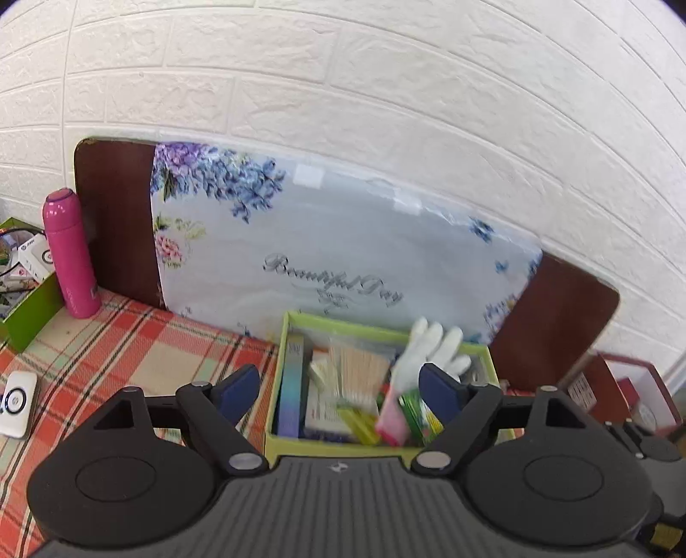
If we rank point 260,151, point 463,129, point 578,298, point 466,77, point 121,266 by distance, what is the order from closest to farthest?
point 466,77, point 463,129, point 260,151, point 578,298, point 121,266

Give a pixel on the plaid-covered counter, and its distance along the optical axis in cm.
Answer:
[128,343], 37.3 cm

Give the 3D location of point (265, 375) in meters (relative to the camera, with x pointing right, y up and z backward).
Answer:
(-0.096, -0.113, -0.401)

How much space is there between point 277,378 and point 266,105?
280mm

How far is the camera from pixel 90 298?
379mm

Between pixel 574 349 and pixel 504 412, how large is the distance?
1.577ft

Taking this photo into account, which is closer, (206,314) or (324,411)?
(324,411)

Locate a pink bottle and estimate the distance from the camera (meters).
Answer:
(68, 253), 0.320 meters

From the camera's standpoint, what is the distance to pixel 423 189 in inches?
12.98

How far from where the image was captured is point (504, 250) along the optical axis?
0.34 m

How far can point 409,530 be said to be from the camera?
4.1 cm

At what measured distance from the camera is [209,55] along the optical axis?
0.25 meters

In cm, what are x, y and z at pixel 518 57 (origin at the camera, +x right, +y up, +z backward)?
(18.6, 24.1, -22.4)

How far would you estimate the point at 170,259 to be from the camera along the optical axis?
382mm

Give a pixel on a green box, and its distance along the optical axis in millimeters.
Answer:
(343, 447), 278 millimeters

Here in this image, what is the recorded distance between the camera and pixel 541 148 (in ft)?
0.92

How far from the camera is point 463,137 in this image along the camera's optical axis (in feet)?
0.95

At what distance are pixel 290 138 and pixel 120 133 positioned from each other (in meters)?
0.24

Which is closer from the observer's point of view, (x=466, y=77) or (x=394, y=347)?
(x=466, y=77)

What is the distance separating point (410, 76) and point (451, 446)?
318 mm
